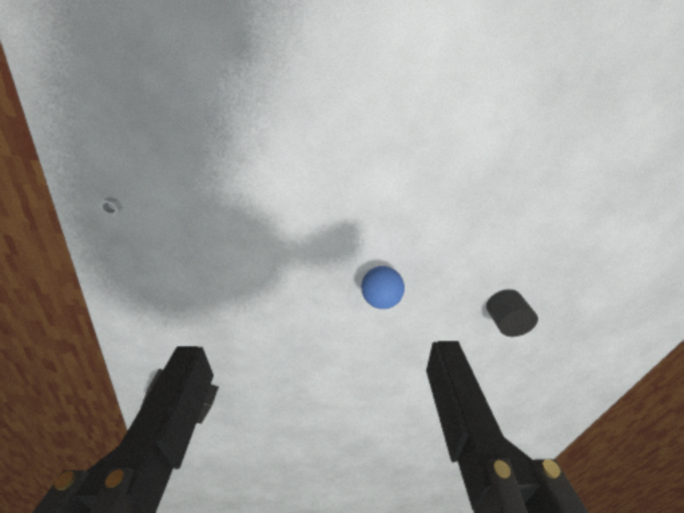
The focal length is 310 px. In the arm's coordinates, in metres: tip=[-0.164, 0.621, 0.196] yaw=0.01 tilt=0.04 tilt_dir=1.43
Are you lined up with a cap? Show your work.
Cap: pixel (512, 313)
Spot straight below the gripper: (325, 219)
Offset right in the image ≈ 0.173 m
Offset up in the image ≈ -0.086 m
Image right, in the arm's axes = (cos(yaw), sin(yaw)) = (cos(0.01), sin(0.01)) = (1.000, 0.010)
Image up, in the arm's axes = (-sin(yaw), cos(yaw)) = (-0.010, 1.000)
Move = offset right * image right + offset up * image up = 0.173 * (1.000, 0.010) + (-0.086) * (-0.010, 1.000) = (0.174, -0.084) m
Goal = tip + move = (-0.164, 0.621) + (0.174, -0.084) = (0.010, 0.537) m
Distance to move = sqrt(0.174^2 + (-0.084)^2) = 0.193 m
Lined up (within 0.02 m)? 0.193 >= 0.02, so no
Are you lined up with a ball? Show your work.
Ball: pixel (382, 287)
Spot straight below the gripper: (325, 219)
Offset right in the image ≈ 0.048 m
Offset up in the image ≈ -0.047 m
Image right, in the arm's axes = (cos(yaw), sin(yaw)) = (cos(0.01), sin(0.01)) = (1.000, 0.010)
Image up, in the arm's axes = (-sin(yaw), cos(yaw)) = (-0.010, 1.000)
Move = offset right * image right + offset up * image up = 0.048 * (1.000, 0.010) + (-0.047) * (-0.010, 1.000) = (0.048, -0.047) m
Goal = tip + move = (-0.164, 0.621) + (0.048, -0.047) = (-0.116, 0.574) m
Distance to move = sqrt(0.048^2 + (-0.047)^2) = 0.067 m
Lined up (within 0.02 m)? 0.067 >= 0.02, so no
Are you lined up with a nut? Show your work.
Nut: pixel (108, 209)
Spot straight below the gripper: (325, 219)
Offset right in the image ≈ -0.179 m
Offset up in the image ≈ 0.015 m
Image right, in the arm's axes = (cos(yaw), sin(yaw)) = (cos(0.01), sin(0.01)) = (1.000, 0.010)
Image up, in the arm's axes = (-sin(yaw), cos(yaw)) = (-0.010, 1.000)
Move = offset right * image right + offset up * image up = -0.179 * (1.000, 0.010) + 0.015 * (-0.010, 1.000) = (-0.179, 0.013) m
Goal = tip + move = (-0.164, 0.621) + (-0.179, 0.013) = (-0.343, 0.634) m
Distance to move = sqrt((-0.179)^2 + 0.013^2) = 0.179 m
Lined up (within 0.02 m)? 0.179 >= 0.02, so no
